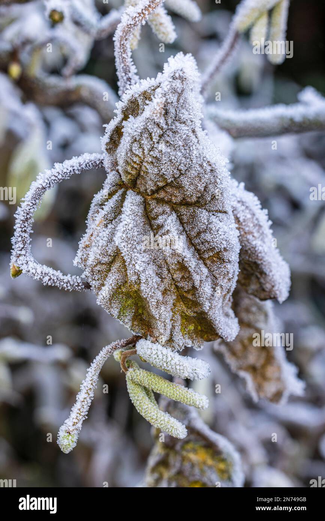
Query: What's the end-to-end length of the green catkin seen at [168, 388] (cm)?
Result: 2.2
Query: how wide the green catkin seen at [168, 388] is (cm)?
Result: 0.4
